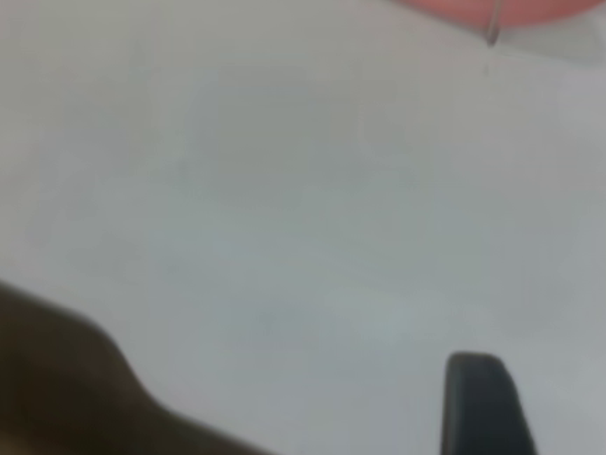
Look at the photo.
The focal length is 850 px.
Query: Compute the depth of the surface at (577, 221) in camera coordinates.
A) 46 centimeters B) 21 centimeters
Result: A) 46 centimeters
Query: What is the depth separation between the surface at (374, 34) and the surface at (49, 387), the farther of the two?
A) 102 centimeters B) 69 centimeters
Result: B) 69 centimeters
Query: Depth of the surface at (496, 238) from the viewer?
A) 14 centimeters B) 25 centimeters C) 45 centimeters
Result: C) 45 centimeters
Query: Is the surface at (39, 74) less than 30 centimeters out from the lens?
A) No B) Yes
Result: A) No
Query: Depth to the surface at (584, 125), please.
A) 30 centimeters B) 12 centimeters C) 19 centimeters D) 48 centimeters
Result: D) 48 centimeters
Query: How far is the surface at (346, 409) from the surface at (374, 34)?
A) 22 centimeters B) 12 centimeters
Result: A) 22 centimeters
